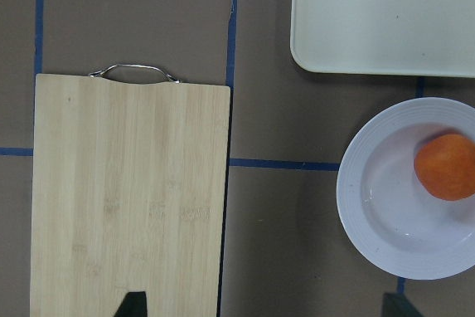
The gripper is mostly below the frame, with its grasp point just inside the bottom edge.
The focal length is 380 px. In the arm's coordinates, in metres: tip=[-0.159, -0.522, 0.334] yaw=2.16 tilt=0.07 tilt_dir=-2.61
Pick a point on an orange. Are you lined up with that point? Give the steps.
Orange: at (450, 163)
Where the gripper would land: (242, 201)
Gap right in the image: about 0.236 m
Gap up in the image: about 0.045 m
Image right, in the arm's axes = (cos(yaw), sin(yaw)) = (cos(2.16), sin(2.16)) = (-0.556, 0.831)
Image up, in the arm's axes = (-sin(yaw), cos(yaw)) = (-0.831, -0.556)
Move = gap right * image right + gap up * image up = 0.236 * (-0.556, 0.831) + 0.045 * (-0.831, -0.556) = (-0.169, 0.171) m
Target = tip + move = (-0.159, -0.522) + (-0.169, 0.171) = (-0.328, -0.351) m
Length of the move = sqrt((-0.169)^2 + 0.171^2) = 0.240 m
Lined up (within 0.02 m)? 0.240 >= 0.02, so no
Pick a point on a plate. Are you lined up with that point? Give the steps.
Plate: at (417, 236)
Where the gripper would land: (242, 201)
Gap right in the image: about 0.224 m
Gap up in the image: about -0.049 m
Image right, in the arm's axes = (cos(yaw), sin(yaw)) = (cos(2.16), sin(2.16)) = (-0.556, 0.831)
Image up, in the arm's axes = (-sin(yaw), cos(yaw)) = (-0.831, -0.556)
Move = gap right * image right + gap up * image up = 0.224 * (-0.556, 0.831) + (-0.049) * (-0.831, -0.556) = (-0.084, 0.213) m
Target = tip + move = (-0.159, -0.522) + (-0.084, 0.213) = (-0.243, -0.309) m
Length of the move = sqrt((-0.084)^2 + 0.213^2) = 0.229 m
Lined up (within 0.02 m)? 0.229 >= 0.02, so no
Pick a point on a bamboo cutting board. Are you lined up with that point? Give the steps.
Bamboo cutting board: at (130, 157)
Where the gripper would land: (242, 201)
Gap right in the image: about -0.141 m
Gap up in the image: about 0.061 m
Image right, in the arm's axes = (cos(yaw), sin(yaw)) = (cos(2.16), sin(2.16)) = (-0.556, 0.831)
Image up, in the arm's axes = (-sin(yaw), cos(yaw)) = (-0.831, -0.556)
Move = gap right * image right + gap up * image up = -0.141 * (-0.556, 0.831) + 0.061 * (-0.831, -0.556) = (0.028, -0.151) m
Target = tip + move = (-0.159, -0.522) + (0.028, -0.151) = (-0.131, -0.673) m
Length of the move = sqrt(0.028^2 + (-0.151)^2) = 0.154 m
Lined up (within 0.02 m)? 0.154 >= 0.02, so no
